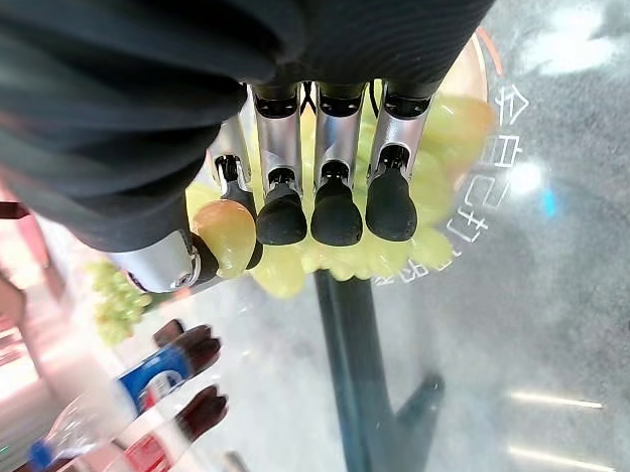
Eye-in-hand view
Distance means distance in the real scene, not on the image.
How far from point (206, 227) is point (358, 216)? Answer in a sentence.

Going straight from point (358, 216) to point (206, 227) covers 52 mm.

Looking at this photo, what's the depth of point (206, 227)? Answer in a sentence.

In camera coordinates, point (206, 227) has a depth of 98 mm.

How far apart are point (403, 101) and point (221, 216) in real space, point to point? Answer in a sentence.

Point (403, 101) and point (221, 216) are 66 mm apart.

